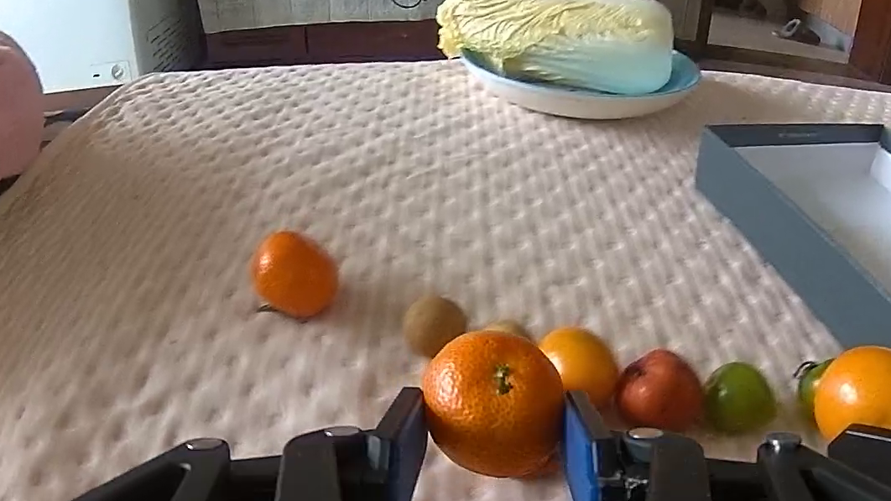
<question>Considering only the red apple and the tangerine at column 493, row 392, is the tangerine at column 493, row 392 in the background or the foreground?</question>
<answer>the foreground</answer>
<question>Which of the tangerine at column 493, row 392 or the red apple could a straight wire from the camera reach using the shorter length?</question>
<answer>the tangerine</answer>
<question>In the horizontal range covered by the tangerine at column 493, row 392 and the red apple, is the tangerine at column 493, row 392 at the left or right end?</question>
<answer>left</answer>
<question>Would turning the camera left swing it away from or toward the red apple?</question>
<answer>away from</answer>
